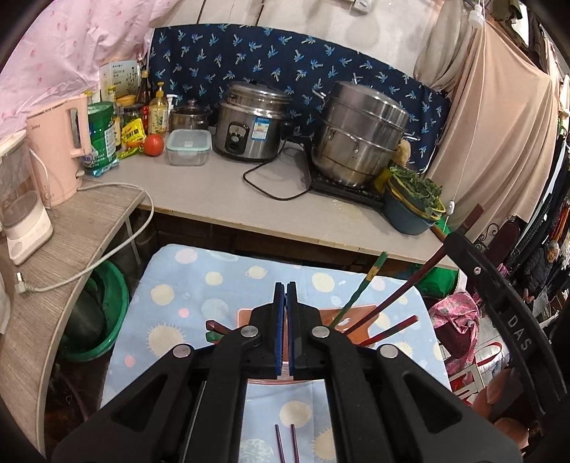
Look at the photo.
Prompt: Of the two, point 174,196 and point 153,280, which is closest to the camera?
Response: I'd say point 153,280.

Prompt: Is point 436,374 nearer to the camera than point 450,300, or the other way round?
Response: Point 436,374 is in front.

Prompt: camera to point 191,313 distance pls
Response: Point 191,313 sits about 34 cm away.

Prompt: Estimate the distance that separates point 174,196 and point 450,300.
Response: Roughly 119 cm.

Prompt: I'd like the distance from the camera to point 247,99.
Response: About 58 cm from the camera.

